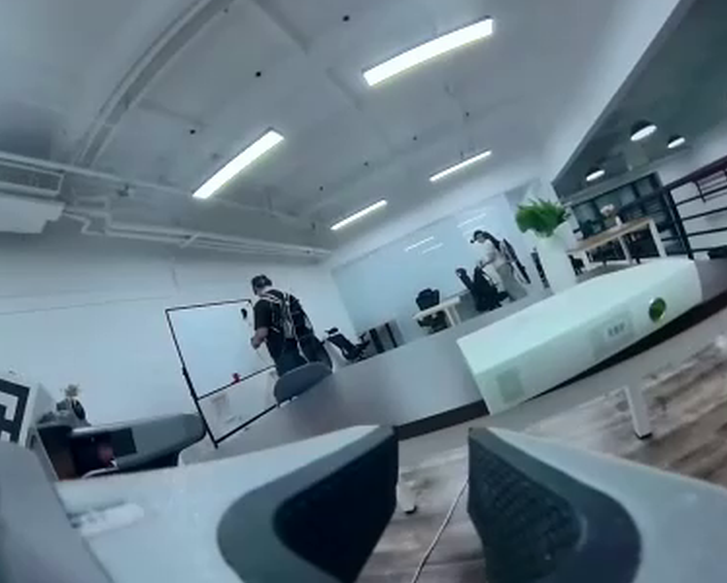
Q1. farther from camera: the surface at (516, 10) or the surface at (617, 397)?
A1. surface at (516, 10)

Q2. The surface at (632, 391) or the surface at (189, 278), which one's closer?
A2. surface at (632, 391)

Q3. distance the surface at (282, 90) and the surface at (463, 395)
Answer in metres. Number only.
A3. 3.88

